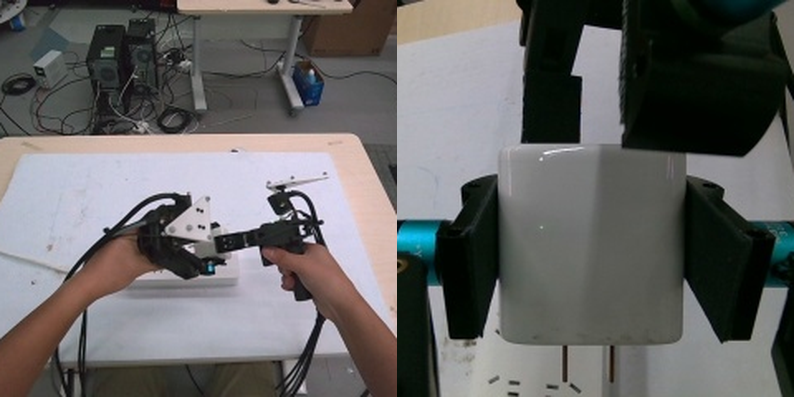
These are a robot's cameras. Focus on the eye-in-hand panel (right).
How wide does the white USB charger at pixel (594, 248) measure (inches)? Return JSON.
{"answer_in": 1.8}

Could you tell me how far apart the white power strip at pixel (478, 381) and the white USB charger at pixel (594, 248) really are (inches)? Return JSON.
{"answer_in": 7.6}

